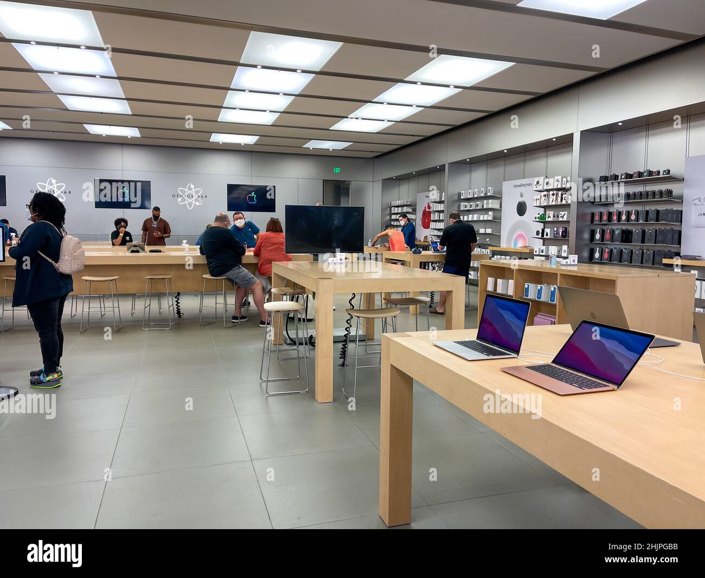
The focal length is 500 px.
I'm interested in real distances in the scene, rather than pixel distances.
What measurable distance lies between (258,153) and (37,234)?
11295 millimetres

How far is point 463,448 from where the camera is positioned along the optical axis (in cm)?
303

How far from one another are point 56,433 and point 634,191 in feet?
26.2

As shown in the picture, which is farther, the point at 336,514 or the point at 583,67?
the point at 583,67

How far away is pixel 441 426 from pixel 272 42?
5.18 m

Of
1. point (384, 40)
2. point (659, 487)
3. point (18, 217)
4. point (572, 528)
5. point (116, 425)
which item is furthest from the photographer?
point (18, 217)

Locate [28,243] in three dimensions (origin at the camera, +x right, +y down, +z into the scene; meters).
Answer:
(-2.45, -0.34, 3.82)

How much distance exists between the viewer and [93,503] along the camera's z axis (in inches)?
93.6

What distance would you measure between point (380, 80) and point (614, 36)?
10.6 ft

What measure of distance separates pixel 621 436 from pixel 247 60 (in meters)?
6.98

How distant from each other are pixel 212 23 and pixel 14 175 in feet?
32.6

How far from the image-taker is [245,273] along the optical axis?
21.5 ft

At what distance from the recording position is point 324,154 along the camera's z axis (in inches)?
597

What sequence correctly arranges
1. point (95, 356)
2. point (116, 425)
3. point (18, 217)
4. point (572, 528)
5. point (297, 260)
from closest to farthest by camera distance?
point (572, 528) < point (116, 425) < point (95, 356) < point (297, 260) < point (18, 217)

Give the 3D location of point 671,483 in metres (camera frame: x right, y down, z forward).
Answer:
(0.61, 0.37, 0.96)

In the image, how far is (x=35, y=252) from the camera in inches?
152

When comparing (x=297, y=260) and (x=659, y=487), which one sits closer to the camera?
(x=659, y=487)

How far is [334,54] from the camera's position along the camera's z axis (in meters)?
6.65

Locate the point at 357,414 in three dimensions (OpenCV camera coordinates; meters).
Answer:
(0.03, 0.90, 3.61)

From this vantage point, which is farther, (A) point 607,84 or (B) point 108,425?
(A) point 607,84

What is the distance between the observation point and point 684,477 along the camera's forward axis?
0.98 meters

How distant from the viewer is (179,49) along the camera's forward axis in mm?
6465

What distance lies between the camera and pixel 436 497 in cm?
244
